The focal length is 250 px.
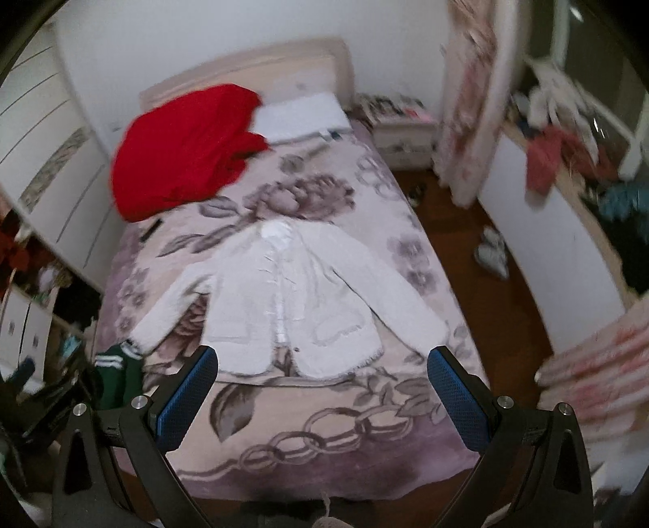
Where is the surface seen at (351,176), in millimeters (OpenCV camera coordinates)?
(125, -416, 990)

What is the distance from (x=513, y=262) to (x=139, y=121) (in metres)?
2.373

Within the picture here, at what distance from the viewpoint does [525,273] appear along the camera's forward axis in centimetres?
108.2

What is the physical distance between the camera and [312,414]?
0.546 m

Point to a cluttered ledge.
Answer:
(568, 159)

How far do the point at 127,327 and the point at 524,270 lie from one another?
1.940 metres

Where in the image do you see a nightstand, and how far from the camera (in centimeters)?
[401,134], 132.5 centimeters

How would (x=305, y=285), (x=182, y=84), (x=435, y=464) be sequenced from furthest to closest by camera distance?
1. (x=182, y=84)
2. (x=305, y=285)
3. (x=435, y=464)

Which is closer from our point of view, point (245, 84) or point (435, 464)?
point (435, 464)

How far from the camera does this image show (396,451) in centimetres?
47.7

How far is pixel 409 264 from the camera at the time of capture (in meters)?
0.752

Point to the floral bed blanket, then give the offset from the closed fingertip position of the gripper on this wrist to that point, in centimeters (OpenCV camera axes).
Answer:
[324,431], offset (0.5, 33.8, 39.3)

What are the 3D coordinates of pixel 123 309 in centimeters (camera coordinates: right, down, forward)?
(-80.0, 13.3, 76.5)

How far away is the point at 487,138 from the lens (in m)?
0.960

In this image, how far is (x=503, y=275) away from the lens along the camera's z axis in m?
1.107

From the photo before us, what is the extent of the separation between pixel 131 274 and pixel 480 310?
1656mm

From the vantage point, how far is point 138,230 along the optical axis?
98.4 centimetres

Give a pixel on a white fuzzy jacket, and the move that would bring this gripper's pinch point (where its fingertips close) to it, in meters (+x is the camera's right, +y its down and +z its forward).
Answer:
[299, 301], offset (-0.064, 0.034, 0.572)

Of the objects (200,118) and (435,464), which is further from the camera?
(200,118)

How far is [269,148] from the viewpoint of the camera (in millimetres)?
1165

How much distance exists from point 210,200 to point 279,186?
0.323 metres
